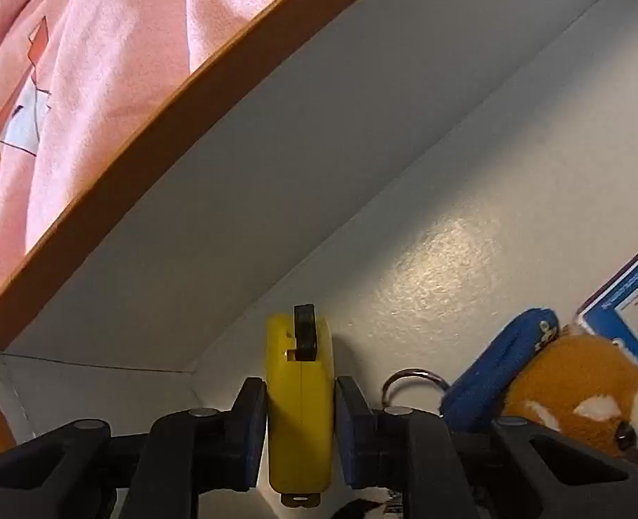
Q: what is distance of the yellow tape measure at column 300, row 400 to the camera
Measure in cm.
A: Approx. 13.6 cm.
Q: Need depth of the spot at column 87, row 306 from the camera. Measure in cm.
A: Approx. 14.1 cm.
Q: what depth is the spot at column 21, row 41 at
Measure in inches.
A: Approx. 12.1 in.
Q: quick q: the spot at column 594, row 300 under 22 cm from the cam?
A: Yes.
